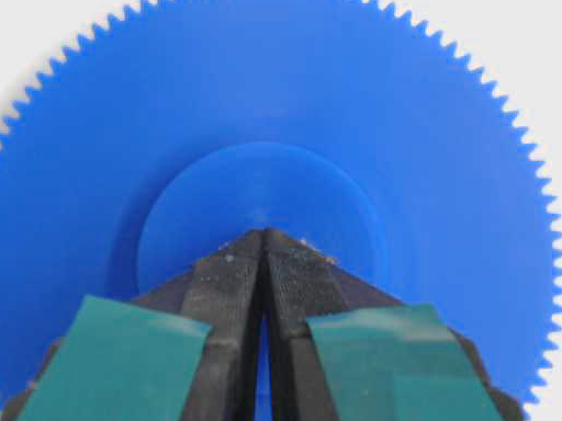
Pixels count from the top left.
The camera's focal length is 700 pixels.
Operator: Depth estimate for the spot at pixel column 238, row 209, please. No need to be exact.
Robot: Close to 0.16 meters.
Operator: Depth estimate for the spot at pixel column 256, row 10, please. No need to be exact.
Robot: Close to 0.17 meters.
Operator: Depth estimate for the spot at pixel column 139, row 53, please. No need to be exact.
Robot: Close to 0.17 meters.
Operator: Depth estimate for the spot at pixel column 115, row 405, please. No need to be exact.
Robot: Close to 0.07 meters.
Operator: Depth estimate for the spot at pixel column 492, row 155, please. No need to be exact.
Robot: Close to 0.17 meters.
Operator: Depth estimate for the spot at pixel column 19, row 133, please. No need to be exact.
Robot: Close to 0.16 meters.
